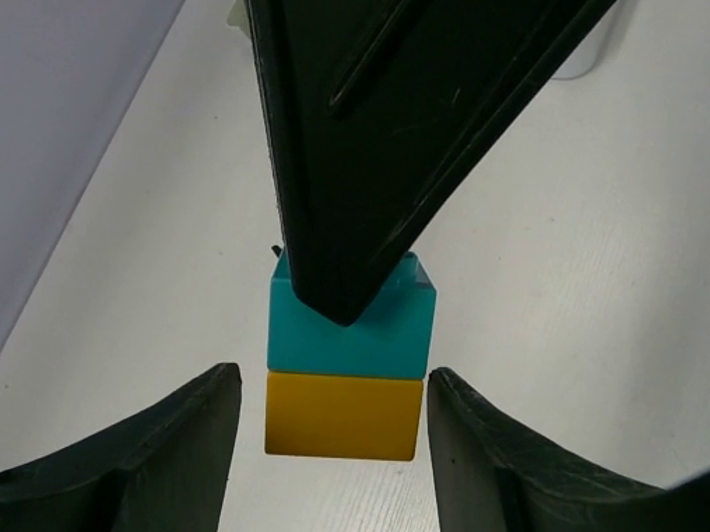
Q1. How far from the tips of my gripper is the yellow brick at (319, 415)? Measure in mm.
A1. 39

